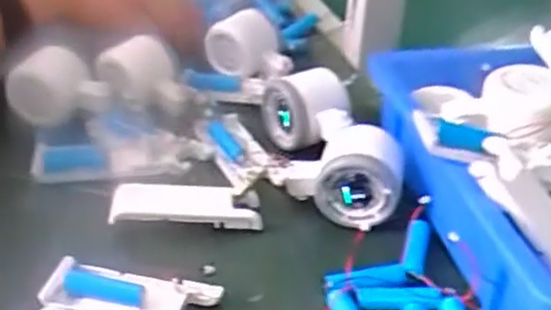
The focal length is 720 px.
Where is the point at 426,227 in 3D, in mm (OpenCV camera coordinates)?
(102, 49, 491)

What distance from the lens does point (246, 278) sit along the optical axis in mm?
462

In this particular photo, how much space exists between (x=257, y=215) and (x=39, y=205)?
161 mm

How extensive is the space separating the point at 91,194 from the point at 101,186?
0.033 feet

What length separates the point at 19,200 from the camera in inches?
20.85

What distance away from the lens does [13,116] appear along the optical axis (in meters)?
0.606

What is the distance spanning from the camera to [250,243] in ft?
1.609

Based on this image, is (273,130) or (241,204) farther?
(273,130)

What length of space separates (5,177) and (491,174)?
35.8cm

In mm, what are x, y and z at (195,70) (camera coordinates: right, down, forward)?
(-74, -79, 675)

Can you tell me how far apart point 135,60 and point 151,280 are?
0.231 m

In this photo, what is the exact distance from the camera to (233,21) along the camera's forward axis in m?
0.672

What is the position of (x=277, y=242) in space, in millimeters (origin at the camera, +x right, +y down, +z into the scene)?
(1, 60, 495)

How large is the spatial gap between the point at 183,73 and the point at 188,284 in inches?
10.56

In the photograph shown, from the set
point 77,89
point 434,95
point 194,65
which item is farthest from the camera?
point 194,65

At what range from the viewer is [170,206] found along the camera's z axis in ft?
1.641

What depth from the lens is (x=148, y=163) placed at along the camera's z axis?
1.777 ft

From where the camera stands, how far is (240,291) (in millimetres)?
454

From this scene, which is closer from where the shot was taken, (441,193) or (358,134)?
(441,193)

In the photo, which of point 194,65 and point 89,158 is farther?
point 194,65

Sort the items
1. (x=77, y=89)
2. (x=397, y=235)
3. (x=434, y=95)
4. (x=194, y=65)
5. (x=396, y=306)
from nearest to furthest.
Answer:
(x=396, y=306), (x=397, y=235), (x=434, y=95), (x=77, y=89), (x=194, y=65)

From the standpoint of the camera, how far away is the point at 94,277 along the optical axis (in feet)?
1.461

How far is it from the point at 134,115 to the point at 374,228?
0.230 meters
